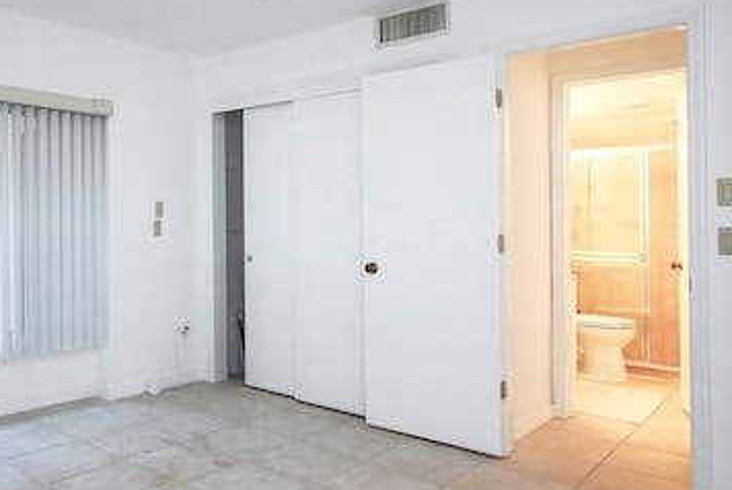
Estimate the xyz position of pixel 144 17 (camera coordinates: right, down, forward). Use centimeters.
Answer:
(-139, -143, 354)

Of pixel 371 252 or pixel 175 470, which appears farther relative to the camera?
pixel 371 252

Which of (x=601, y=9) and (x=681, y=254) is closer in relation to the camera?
(x=601, y=9)

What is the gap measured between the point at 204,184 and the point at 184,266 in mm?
666

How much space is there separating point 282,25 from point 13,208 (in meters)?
2.09

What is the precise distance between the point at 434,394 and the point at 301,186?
1.60m

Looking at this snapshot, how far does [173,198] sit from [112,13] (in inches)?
58.2

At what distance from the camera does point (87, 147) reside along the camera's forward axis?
385 centimetres

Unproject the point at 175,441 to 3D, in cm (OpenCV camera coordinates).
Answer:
(-107, 110, 331)

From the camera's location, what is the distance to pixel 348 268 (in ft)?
13.2

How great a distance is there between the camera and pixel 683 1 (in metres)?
2.95

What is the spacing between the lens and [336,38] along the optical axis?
3.92 meters

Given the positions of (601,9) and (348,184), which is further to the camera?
(348,184)

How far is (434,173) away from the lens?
3488 millimetres

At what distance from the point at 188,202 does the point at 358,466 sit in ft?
7.99

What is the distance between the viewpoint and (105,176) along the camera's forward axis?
3.97 metres

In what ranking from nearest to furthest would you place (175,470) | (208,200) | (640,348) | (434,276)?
(175,470) < (434,276) < (208,200) < (640,348)

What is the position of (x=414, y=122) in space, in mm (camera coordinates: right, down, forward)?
(251, -704, 3524)

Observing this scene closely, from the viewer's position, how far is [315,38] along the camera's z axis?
13.2 feet

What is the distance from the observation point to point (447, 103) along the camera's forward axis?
342 centimetres

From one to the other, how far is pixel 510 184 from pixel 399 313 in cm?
96

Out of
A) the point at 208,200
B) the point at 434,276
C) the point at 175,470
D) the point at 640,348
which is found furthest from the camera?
the point at 640,348

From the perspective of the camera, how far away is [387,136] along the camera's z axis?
3.61m
